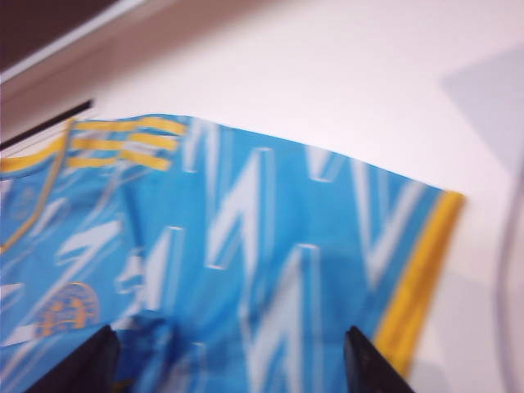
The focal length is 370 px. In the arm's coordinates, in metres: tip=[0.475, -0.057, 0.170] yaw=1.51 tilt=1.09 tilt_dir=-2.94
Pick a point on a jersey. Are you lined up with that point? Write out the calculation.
Jersey: at (230, 249)
Where the gripper would land if it went straight down: (359, 368)
Gap right in the image ≈ -0.087 m
Gap up in the image ≈ 0.078 m
Image right, in the arm's axes = (cos(yaw), sin(yaw)) = (cos(1.51), sin(1.51)) = (0.061, 0.998)
Image up, in the arm's axes = (-sin(yaw), cos(yaw)) = (-0.998, 0.061)
Move = gap right × image right + gap up × image up = -0.087 × (0.061, 0.998) + 0.078 × (-0.998, 0.061) = (-0.083, -0.082) m
New position = tip + move = (0.475, -0.057) + (-0.083, -0.082) = (0.392, -0.139) m
Distance to move = √((-0.083)² + (-0.082)²) = 0.117 m
Lined up (within 0.02 m)? 0.117 ≥ 0.02, so no
